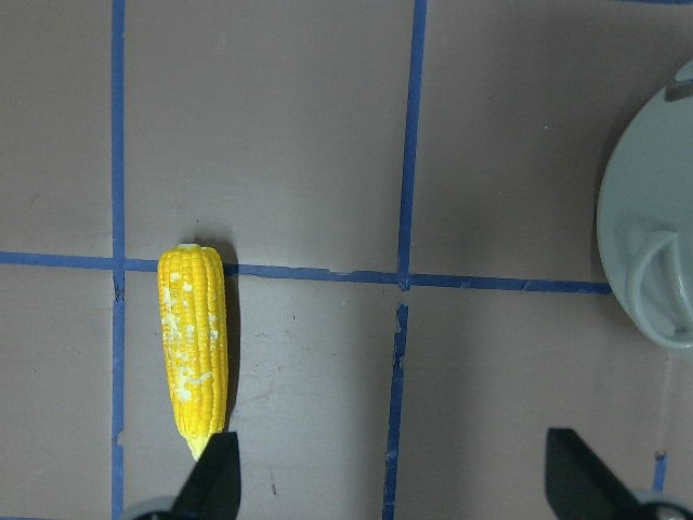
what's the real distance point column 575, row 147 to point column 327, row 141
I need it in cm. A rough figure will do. approximately 20 centimeters
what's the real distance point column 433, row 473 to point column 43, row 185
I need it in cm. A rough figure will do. approximately 41 centimeters
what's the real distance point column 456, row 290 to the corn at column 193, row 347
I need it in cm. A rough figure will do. approximately 22 centimeters
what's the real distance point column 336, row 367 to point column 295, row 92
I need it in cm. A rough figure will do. approximately 23 centimeters
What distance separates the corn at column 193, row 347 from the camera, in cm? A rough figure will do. approximately 38 centimeters
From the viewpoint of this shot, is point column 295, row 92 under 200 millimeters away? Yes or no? no
